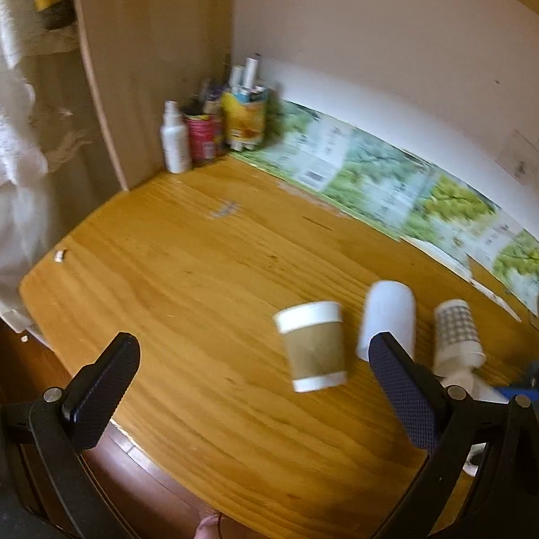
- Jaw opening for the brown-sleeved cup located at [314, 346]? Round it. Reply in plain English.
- 6 cm wide.
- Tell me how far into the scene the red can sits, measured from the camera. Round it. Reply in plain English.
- Estimated at 44 cm.
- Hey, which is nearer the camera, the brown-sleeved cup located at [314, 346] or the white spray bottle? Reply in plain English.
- It looks like the brown-sleeved cup is nearer.
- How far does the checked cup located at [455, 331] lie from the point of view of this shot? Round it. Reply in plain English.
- Close to 25 cm.
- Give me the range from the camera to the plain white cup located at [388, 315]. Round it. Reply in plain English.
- About 27 cm from the camera.
